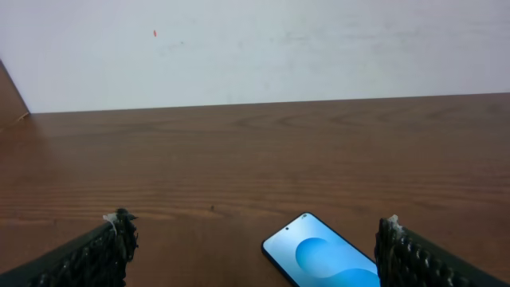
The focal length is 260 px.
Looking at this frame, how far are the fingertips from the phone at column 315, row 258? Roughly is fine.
Around 7 in.
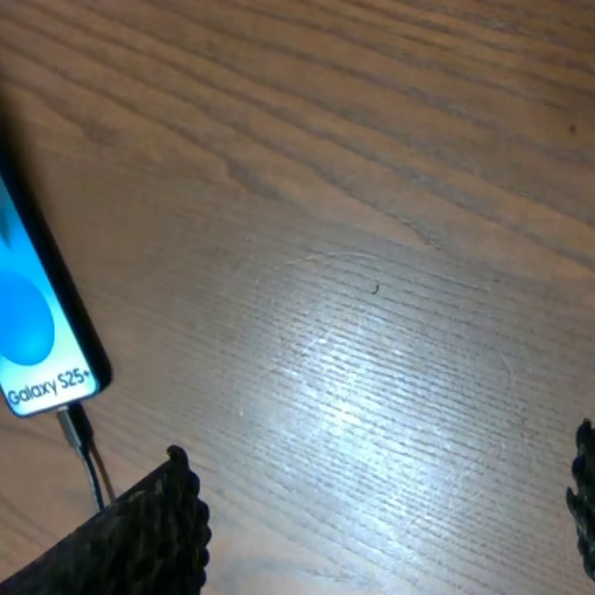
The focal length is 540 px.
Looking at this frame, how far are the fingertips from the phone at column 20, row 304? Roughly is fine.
Around 11 in.
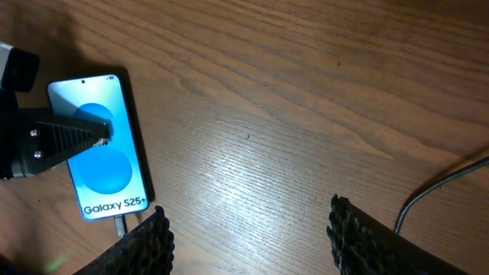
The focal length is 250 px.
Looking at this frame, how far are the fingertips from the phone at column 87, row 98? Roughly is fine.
Around 10 in.
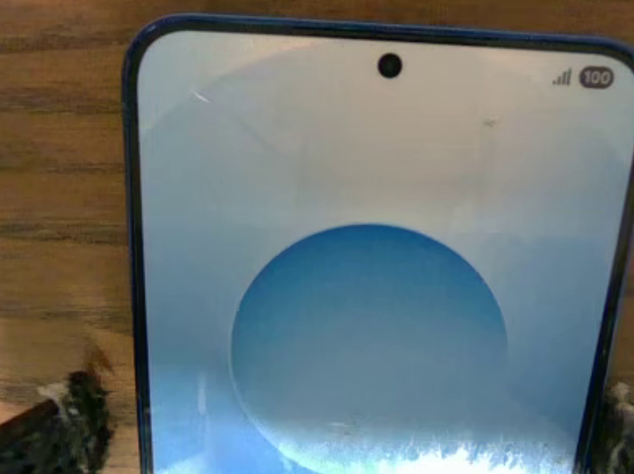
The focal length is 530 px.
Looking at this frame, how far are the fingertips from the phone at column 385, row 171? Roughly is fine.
Around 2 in.
